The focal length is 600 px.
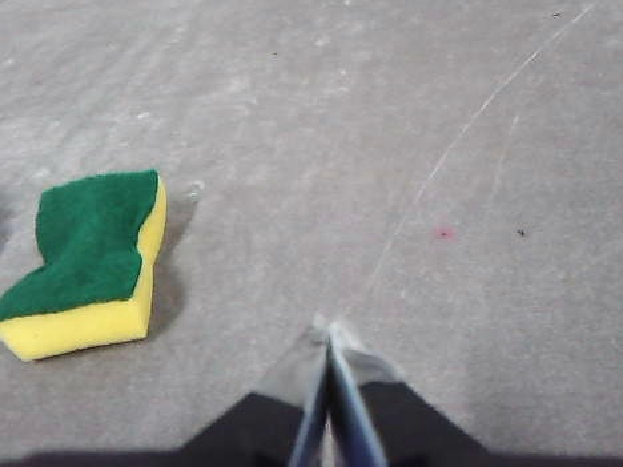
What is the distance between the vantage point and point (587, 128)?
0.34 metres

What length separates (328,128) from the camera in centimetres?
40.1

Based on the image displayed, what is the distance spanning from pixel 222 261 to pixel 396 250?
92 millimetres

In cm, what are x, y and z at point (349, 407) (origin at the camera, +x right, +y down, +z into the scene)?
(0.6, 2.8, 9.9)

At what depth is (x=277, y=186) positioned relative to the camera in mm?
361

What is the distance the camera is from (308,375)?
10.2cm

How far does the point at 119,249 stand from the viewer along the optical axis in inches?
11.53

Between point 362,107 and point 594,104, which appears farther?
point 362,107

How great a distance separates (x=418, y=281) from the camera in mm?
282

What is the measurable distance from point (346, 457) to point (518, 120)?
0.30 metres

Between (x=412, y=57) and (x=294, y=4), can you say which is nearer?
(x=412, y=57)

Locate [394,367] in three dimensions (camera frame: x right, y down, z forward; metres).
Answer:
(0.034, 0.056, 0.249)

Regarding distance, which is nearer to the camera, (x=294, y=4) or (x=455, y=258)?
(x=455, y=258)

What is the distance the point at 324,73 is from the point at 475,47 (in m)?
0.12

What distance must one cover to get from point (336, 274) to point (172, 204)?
0.13m

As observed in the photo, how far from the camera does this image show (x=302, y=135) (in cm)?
40.1

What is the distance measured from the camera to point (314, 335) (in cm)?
12.2

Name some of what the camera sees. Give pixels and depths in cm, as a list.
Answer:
- sponge [91, 260]: 28.7 cm
